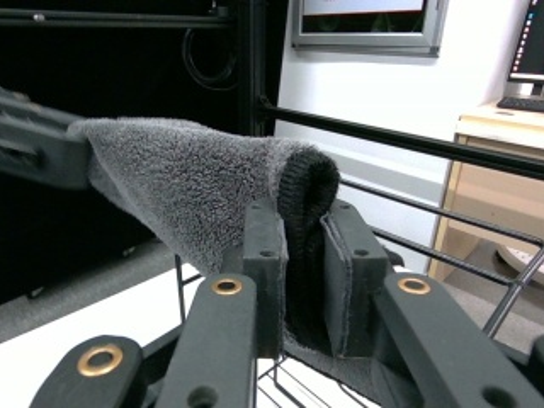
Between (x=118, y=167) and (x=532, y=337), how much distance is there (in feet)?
5.299

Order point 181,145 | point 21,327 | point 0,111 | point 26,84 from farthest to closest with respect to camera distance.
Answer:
point 21,327
point 26,84
point 0,111
point 181,145

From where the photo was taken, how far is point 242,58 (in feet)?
4.660

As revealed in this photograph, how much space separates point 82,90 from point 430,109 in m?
1.164

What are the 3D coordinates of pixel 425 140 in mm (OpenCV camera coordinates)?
(428, -178, 1036)

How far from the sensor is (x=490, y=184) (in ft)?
4.155

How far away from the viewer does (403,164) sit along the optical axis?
55.90 inches

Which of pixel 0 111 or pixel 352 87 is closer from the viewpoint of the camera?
pixel 0 111

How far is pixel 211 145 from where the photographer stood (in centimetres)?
12.7

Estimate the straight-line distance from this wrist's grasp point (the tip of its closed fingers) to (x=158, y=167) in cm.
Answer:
6.5

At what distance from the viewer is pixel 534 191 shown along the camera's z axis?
1179mm

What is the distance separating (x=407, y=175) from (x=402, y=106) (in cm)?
26.3

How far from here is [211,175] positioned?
124 millimetres

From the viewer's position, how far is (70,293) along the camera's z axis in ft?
4.778

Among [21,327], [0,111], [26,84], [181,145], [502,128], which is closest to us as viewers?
[181,145]

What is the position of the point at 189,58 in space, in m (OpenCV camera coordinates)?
(-0.309, -0.545, 1.373)

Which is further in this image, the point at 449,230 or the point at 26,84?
the point at 449,230

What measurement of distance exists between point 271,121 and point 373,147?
16.73 inches

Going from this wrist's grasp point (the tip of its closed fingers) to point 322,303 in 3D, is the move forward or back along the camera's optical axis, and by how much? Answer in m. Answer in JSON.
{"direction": "back", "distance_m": 0.022}

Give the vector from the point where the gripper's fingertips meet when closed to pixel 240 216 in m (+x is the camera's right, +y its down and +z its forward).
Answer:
(-0.016, -0.003, 0.000)

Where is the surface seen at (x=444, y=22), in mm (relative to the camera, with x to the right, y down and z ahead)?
(551, -580, 1185)

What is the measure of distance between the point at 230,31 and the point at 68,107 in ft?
2.155

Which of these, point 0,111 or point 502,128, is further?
point 502,128

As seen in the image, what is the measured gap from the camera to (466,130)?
1.225 metres

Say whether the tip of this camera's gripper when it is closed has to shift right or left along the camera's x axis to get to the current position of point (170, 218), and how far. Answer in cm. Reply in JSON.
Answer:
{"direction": "left", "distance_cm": 4.5}

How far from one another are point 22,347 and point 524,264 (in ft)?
5.831

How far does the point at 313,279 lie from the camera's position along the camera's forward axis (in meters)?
0.091
